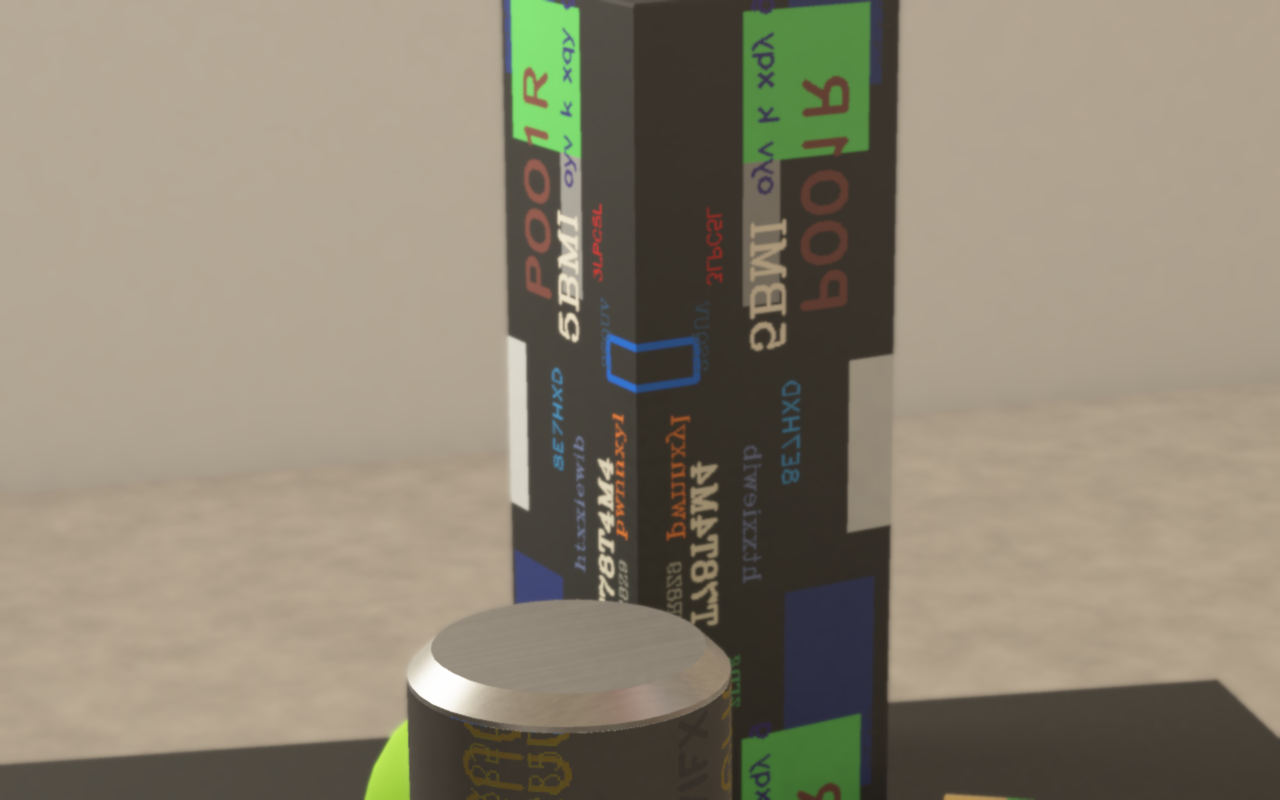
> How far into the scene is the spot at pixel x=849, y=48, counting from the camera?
Its depth is about 2.2 feet.
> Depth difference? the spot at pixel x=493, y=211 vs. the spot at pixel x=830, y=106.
Close to 9.0 feet.
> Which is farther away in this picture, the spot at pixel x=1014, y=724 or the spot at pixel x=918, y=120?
My answer is the spot at pixel x=918, y=120.
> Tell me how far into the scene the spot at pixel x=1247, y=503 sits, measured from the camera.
It's roughly 10.7 feet from the lens.
